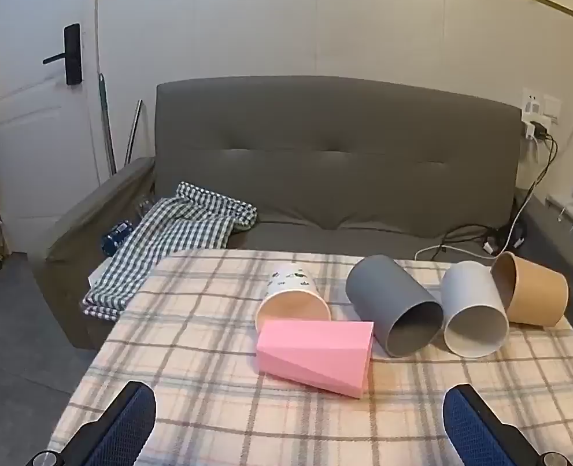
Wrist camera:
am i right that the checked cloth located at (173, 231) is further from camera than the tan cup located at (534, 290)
yes
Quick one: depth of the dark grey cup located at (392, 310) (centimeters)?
31.3 centimeters
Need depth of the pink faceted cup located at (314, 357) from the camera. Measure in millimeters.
273 millimeters
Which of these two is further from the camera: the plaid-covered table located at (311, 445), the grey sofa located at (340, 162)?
the grey sofa
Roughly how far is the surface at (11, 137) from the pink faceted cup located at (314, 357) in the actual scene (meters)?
1.765 meters
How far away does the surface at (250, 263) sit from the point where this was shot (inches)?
19.3 inches
